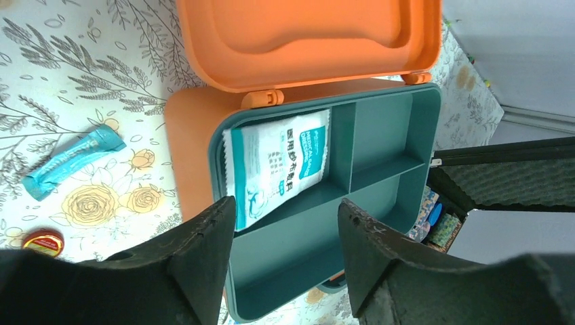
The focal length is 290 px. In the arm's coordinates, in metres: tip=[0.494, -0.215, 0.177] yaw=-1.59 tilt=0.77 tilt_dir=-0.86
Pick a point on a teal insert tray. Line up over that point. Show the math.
Teal insert tray: pixel (286, 257)
Spot straight below the gripper: (254, 181)
Gap right in the picture ≈ 0.041 m
Gap up in the picture ≈ -0.091 m
Picture right, in the arm's axes = (cos(yaw), sin(yaw)) = (cos(-1.59), sin(-1.59)) = (-0.019, -1.000)
Picture up, in the arm's axes = (-sin(yaw), cos(yaw)) = (1.000, -0.019)
Move = gap right · picture right + gap up · picture up = 0.041 · (-0.019, -1.000) + (-0.091) · (1.000, -0.019) = (-0.092, -0.039) m
Target = tip + move = (0.494, -0.215) + (-0.092, -0.039) = (0.402, -0.254) m
Distance to move = √((-0.092)² + (-0.039)²) = 0.100 m
Lined up to begin with (within 0.02 m)? 0.100 ≥ 0.02, so no
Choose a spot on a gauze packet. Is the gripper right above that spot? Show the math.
Gauze packet: pixel (274, 150)
Spot straight below the gripper: (254, 181)
Gap right in the picture ≈ 0.018 m
Gap up in the picture ≈ 0.014 m
Picture right, in the arm's axes = (cos(yaw), sin(yaw)) = (cos(-1.59), sin(-1.59)) = (-0.019, -1.000)
Picture up, in the arm's axes = (-sin(yaw), cos(yaw)) = (1.000, -0.019)
Move = gap right · picture right + gap up · picture up = 0.018 · (-0.019, -1.000) + 0.014 · (1.000, -0.019) = (0.014, -0.018) m
Target = tip + move = (0.494, -0.215) + (0.014, -0.018) = (0.508, -0.233) m
Distance to move = √(0.014² + (-0.018)²) = 0.023 m
Lined up (within 0.02 m)? 0.023 ≥ 0.02, so no
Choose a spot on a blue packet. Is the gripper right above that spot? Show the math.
Blue packet: pixel (102, 142)
Spot straight below the gripper: (254, 181)
Gap right in the picture ≈ -0.065 m
Gap up in the picture ≈ 0.004 m
Picture right, in the arm's axes = (cos(yaw), sin(yaw)) = (cos(-1.59), sin(-1.59)) = (-0.019, -1.000)
Picture up, in the arm's axes = (-sin(yaw), cos(yaw)) = (1.000, -0.019)
Move = gap right · picture right + gap up · picture up = -0.065 · (-0.019, -1.000) + 0.004 · (1.000, -0.019) = (0.005, 0.065) m
Target = tip + move = (0.494, -0.215) + (0.005, 0.065) = (0.499, -0.150) m
Distance to move = √(0.005² + 0.065²) = 0.065 m
Lined up (within 0.02 m)? 0.065 ≥ 0.02, so no
